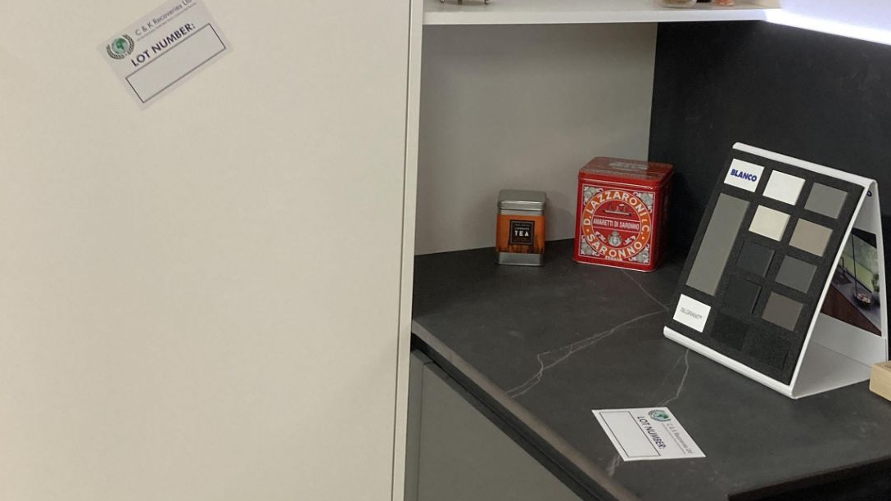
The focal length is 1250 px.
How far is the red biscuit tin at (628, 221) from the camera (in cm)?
233.0
